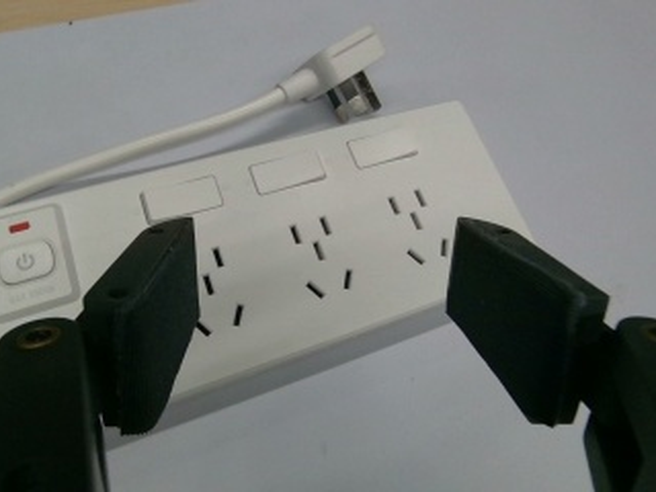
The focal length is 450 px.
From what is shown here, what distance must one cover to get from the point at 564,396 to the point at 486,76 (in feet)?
0.713

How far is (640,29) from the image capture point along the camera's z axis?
0.960 feet

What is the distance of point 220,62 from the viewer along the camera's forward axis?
0.222 metres

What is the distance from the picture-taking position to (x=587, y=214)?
0.235 meters

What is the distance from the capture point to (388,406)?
0.184 m

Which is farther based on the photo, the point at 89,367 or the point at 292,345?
the point at 292,345

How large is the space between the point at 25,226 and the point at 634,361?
0.575 ft

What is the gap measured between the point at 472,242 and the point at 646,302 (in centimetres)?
17.9

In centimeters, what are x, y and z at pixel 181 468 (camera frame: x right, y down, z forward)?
(-5.5, 8.3, 16.1)

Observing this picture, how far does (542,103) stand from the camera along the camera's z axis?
0.836 ft

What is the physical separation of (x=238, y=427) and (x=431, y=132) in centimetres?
15.0

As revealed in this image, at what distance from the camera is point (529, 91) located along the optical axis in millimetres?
256

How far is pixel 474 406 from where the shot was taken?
0.192 metres

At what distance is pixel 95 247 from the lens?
0.156m

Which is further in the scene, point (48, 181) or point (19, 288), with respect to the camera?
point (48, 181)

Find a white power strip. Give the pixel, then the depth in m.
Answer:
(269,247), 0.170 m

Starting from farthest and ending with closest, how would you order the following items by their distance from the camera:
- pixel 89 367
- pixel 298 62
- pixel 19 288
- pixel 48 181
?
1. pixel 298 62
2. pixel 48 181
3. pixel 19 288
4. pixel 89 367

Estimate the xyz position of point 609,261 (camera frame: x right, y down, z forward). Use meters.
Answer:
(0.138, 0.008, 0.229)
